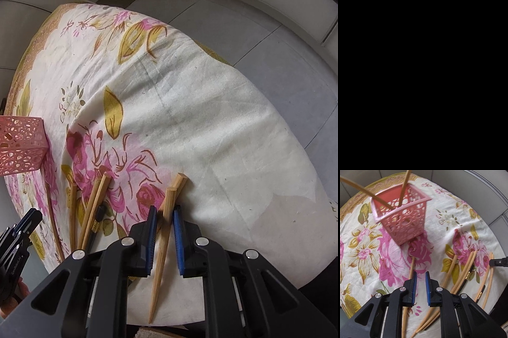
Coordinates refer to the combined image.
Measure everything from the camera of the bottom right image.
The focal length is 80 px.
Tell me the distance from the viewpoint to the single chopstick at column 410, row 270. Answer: The camera sees the single chopstick at column 410, row 270 at a depth of 16.0 cm.
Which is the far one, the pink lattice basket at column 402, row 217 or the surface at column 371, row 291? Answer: Seen from the camera, of the pink lattice basket at column 402, row 217 and the surface at column 371, row 291 the further one is the surface at column 371, row 291.
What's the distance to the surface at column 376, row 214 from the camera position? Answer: The surface at column 376, row 214 is at a depth of 7.7 cm.
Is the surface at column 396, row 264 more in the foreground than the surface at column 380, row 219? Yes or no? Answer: No
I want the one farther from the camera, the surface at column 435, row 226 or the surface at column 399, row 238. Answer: Comparing how far the surface at column 435, row 226 and the surface at column 399, row 238 are from the camera, the farther is the surface at column 435, row 226.
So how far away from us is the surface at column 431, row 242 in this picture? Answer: The distance from the camera to the surface at column 431, row 242 is 18.0 cm.
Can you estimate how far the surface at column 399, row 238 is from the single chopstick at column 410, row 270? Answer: In the real scene, the single chopstick at column 410, row 270 and the surface at column 399, row 238 are separated by 7.0 cm, point to point.
